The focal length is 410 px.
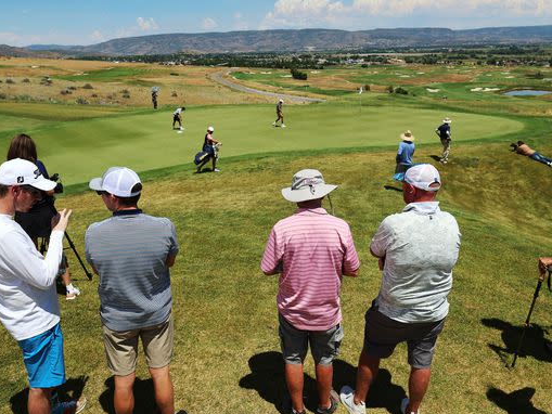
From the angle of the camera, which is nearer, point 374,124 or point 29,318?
point 29,318

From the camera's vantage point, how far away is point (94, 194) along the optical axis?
517 inches

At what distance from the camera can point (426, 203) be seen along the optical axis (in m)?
3.90

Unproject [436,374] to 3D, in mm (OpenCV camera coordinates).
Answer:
(2035, 2115, 5158)

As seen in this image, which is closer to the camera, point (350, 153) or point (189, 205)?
point (189, 205)

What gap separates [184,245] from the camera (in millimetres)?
8773

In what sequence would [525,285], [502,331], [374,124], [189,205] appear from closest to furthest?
[502,331] → [525,285] → [189,205] → [374,124]

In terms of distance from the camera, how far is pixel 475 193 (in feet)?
44.0

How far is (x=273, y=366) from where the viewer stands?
5311 millimetres

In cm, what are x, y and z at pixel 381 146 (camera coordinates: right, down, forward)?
(444, -254, 1693)

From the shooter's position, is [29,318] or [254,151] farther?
[254,151]

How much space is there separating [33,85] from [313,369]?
221ft

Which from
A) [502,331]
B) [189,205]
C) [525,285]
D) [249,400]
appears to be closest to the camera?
[249,400]

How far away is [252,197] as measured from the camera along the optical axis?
453 inches

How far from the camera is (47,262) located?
3.68 m

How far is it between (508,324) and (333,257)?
3.97 m

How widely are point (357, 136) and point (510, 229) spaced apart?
1016 centimetres

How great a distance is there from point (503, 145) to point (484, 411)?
15006mm

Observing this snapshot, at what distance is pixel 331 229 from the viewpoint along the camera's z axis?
392 cm

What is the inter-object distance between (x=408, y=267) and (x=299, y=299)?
3.56 ft

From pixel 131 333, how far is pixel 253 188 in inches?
341

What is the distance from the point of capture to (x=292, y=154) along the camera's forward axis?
1594cm

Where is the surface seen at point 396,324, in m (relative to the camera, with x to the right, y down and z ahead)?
(1.21, 1.18, 4.08)
